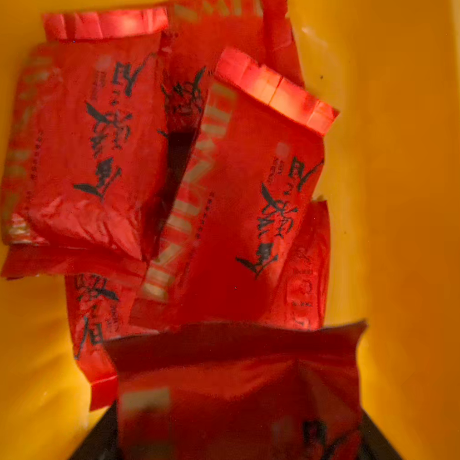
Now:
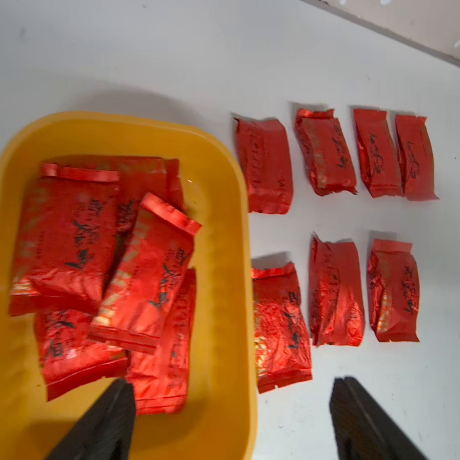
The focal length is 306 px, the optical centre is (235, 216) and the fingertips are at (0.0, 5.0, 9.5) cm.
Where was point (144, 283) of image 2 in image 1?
[226, 226]
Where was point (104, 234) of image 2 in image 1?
[143, 129]
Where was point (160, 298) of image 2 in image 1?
[261, 254]
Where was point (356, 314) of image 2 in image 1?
out of view
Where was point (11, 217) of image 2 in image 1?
out of view
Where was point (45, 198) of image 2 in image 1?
[45, 72]
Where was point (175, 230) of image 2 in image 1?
[284, 122]
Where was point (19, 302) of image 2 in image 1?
[18, 256]
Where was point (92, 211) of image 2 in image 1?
[119, 85]
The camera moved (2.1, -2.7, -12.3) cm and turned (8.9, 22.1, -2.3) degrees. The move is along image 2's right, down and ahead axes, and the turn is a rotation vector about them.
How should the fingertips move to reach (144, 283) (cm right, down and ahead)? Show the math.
Same point in image 1: (226, 226)
Lens distortion: small
Corrected for the turn = (226, 226) rotated by (-8.9, -22.1, 2.3) degrees = (97, 275)
Shift in x = 97 - 144 = -47 px
Pixels from centre = 97 - 235 = -138 px
Depth = (focal length * move right - pixels from centre * move ahead) / shift = (306 * 2.1 - (-138) * (-12.3)) / (-47) = (642.6 - 1697.4) / (-47) = -1054.8 / (-47) = 22.4 cm
Right of the camera ~ -6.6 cm
Down from the camera ~ 4.7 cm
Offset = (right, down, depth) - fingertips = (-6.6, 4.7, 22.4) - (0.0, 5.0, 9.5) = (-6.6, -0.3, 12.9) cm
Is that point where the fingertips would close? no
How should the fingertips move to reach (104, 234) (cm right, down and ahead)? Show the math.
Same point in image 1: (143, 129)
Lens distortion: small
Corrected for the turn = (143, 129) rotated by (-8.9, -22.1, 2.3) degrees = (-1, 159)
Shift in x = -1 - 104 = -105 px
Pixels from centre = -1 - 235 = -236 px
Depth = (focal length * move right - pixels from centre * move ahead) / shift = (306 * 2.1 - (-236) * (-12.3)) / (-105) = (642.6 - 2902.8) / (-105) = -2260.2 / (-105) = 21.5 cm
Right of the camera = (x - centre x) * depth / focal length = (104 - 235) * 21.5 / 306 = -9.2 cm
Down from the camera = (y - centre y) * depth / focal length = (234 - 216) * 21.5 / 306 = 1.3 cm
Offset = (right, down, depth) - fingertips = (-9.2, 1.3, 21.5) - (0.0, 5.0, 9.5) = (-9.2, -3.7, 12.0) cm
Is that point where the fingertips would close? no
